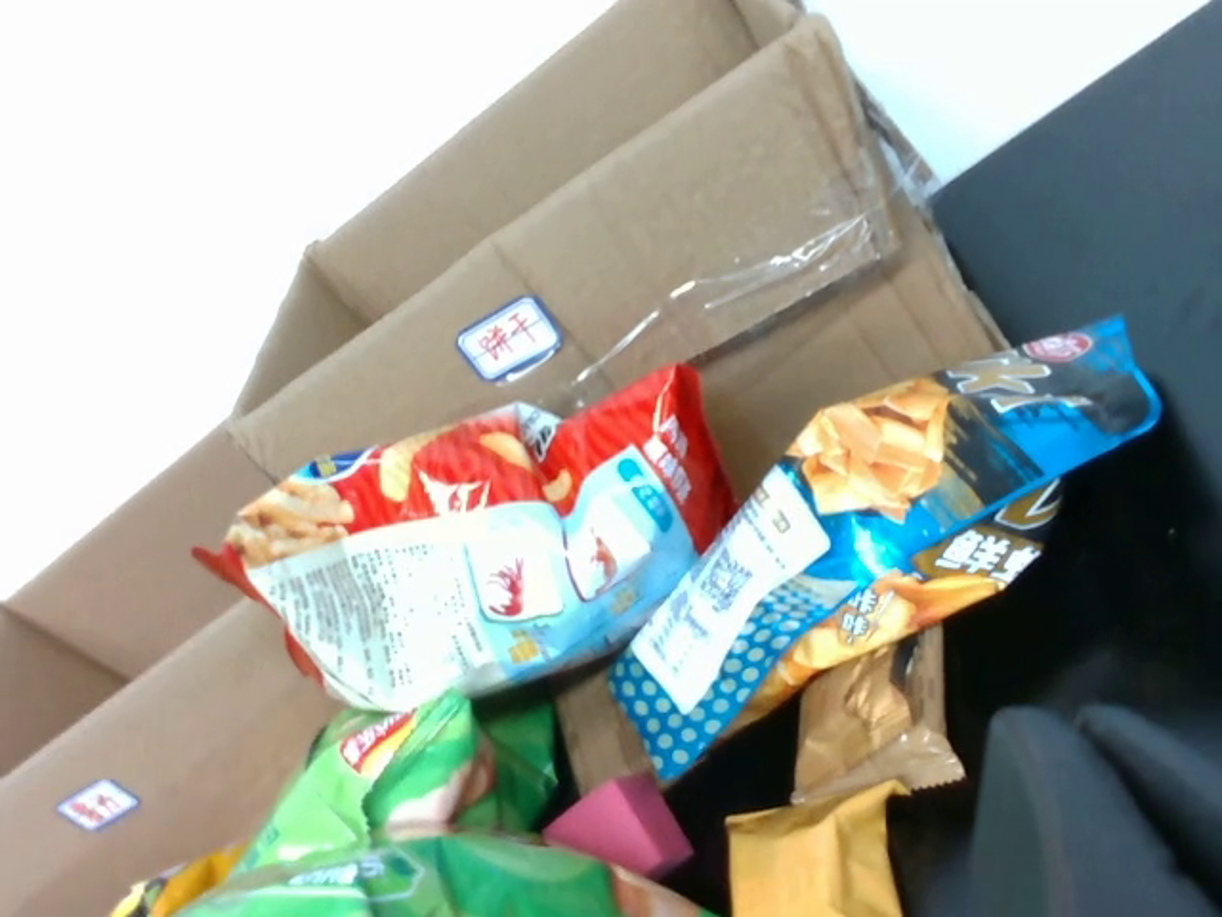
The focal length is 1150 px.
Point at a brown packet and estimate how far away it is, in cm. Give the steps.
Location: (871, 726)
Edges: (801, 728), (945, 705)
Span in pixels = √((945 - 801)² + (728 - 705)²) = 146 px
True span ≈ 4.8 cm
Depth = focal length × true span / span in pixels = 1150 × 4.8 / 146 = 37.8 cm
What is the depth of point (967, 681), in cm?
39.7
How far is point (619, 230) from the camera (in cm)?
40.1
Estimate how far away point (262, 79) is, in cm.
58.3
